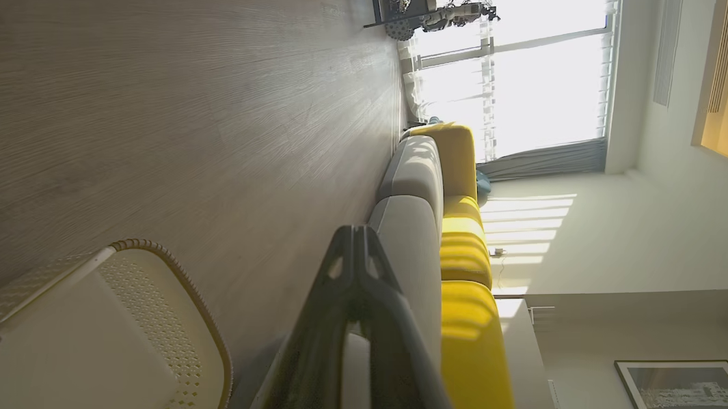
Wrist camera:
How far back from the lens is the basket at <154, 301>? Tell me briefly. 44 centimetres from the camera.
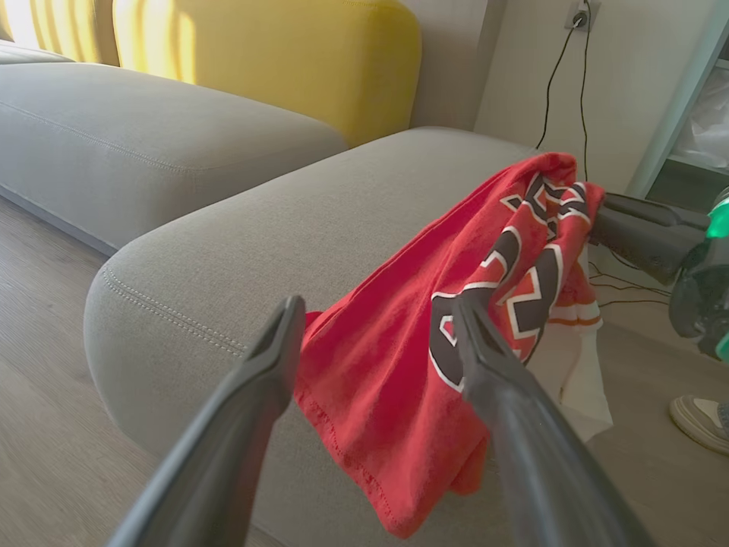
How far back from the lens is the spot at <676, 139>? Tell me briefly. 100 centimetres from the camera.
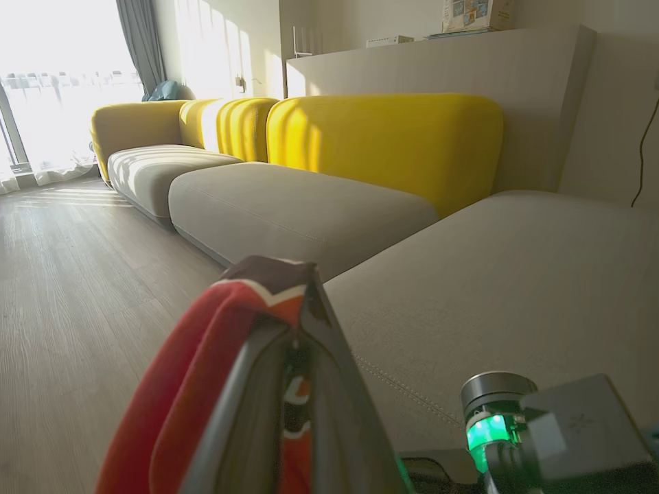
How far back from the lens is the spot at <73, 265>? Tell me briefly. 148 centimetres from the camera.
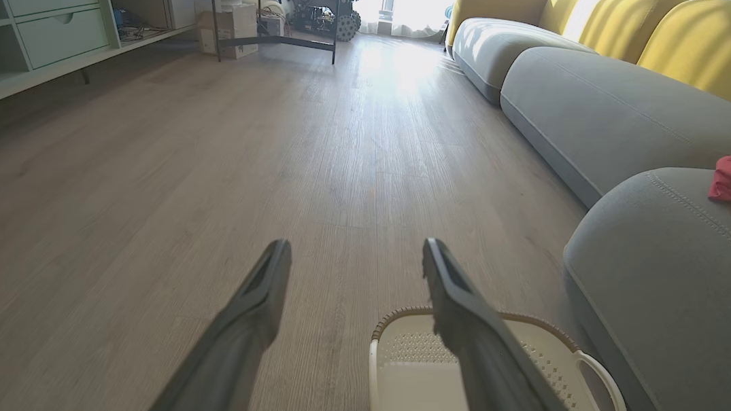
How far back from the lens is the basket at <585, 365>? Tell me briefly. 43 centimetres from the camera.
